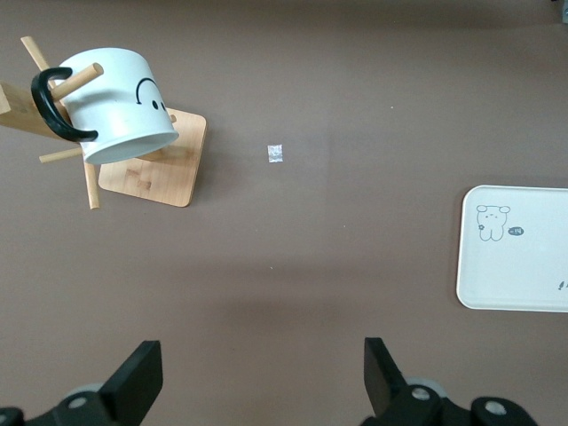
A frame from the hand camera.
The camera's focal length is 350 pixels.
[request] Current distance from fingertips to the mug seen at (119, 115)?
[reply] about 25.4 cm
